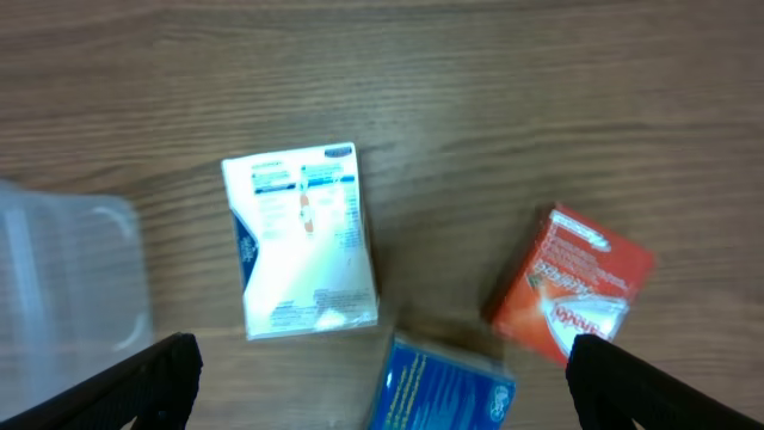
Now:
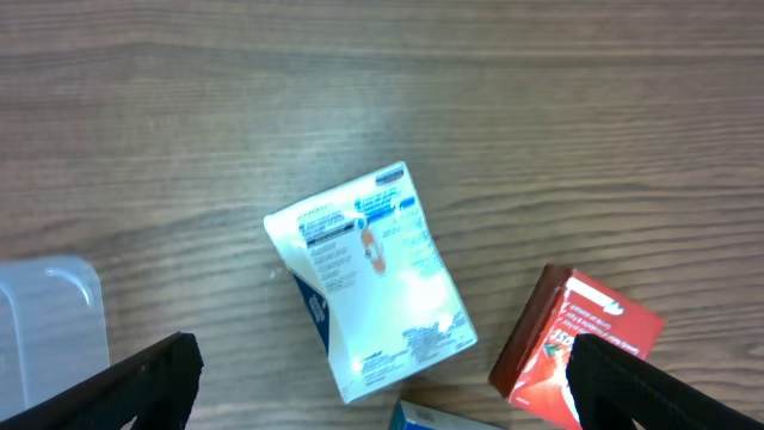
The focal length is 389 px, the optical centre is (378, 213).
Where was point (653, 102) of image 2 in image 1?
[654, 38]
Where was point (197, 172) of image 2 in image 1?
[212, 123]
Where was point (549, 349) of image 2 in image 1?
[532, 280]
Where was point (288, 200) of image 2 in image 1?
[291, 145]
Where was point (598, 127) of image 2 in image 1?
[593, 66]
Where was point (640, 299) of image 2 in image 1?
[636, 238]
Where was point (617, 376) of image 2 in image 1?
on the gripper
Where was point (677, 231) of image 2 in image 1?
[680, 170]
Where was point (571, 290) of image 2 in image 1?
[555, 224]
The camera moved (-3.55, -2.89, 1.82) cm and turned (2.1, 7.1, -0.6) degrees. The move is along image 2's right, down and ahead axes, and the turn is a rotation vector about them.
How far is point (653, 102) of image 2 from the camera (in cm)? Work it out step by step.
In image 1: (654, 38)
Lens distortion: small
Without the rotation = (654, 38) rotated by (-2.1, -7.1, 0.6) degrees = (585, 69)
Parallax in x = 585 - 653 = -68 px
Pixels from centre = 585 - 378 = 207 px
Depth = (focal length · move right - pixels from centre · move ahead) / parallax = (389 · (-3.55) - 207 · 1.82) / (-68) = (-1380.95 - 376.74) / (-68) = -1757.69 / (-68) = 25.8 cm
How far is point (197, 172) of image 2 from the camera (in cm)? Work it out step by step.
In image 1: (212, 123)
Lens distortion: small
Without the rotation = (212, 123) rotated by (-2.1, -7.1, 0.6) degrees = (154, 131)
Parallax in x = 154 - 197 = -43 px
Pixels from centre = 154 - 378 = -224 px
Depth = (focal length · move right - pixels from centre · move ahead) / parallax = (389 · (-3.55) - (-224) · 1.82) / (-43) = (-1380.95 - (-407.68)) / (-43) = -973.27 / (-43) = 22.6 cm
